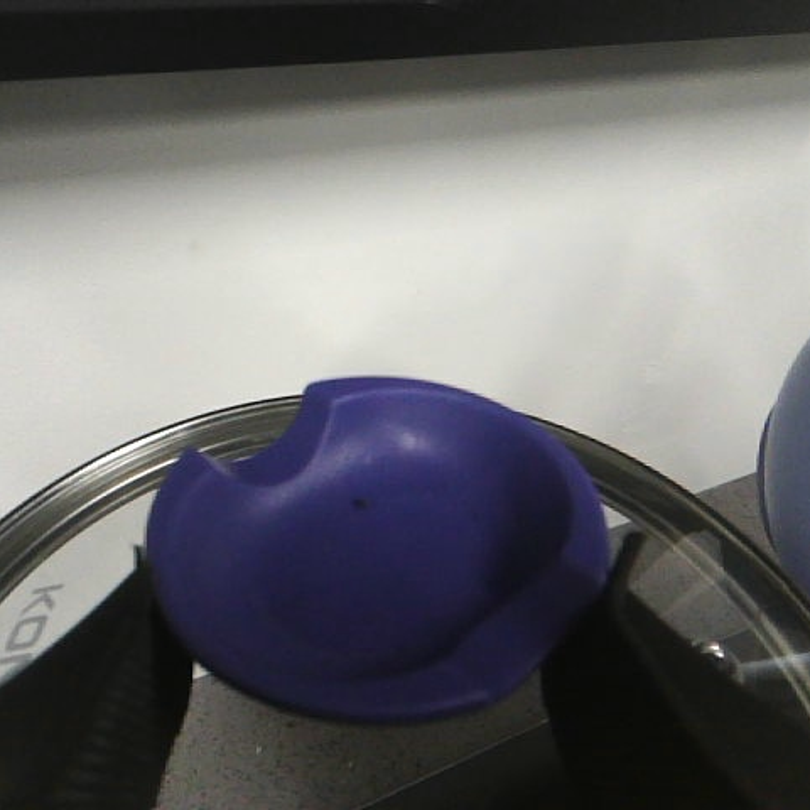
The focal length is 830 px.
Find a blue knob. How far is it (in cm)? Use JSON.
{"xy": [385, 566], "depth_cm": 10.5}
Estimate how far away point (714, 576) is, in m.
0.163
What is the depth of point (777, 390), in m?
0.551
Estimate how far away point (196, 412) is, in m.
0.353
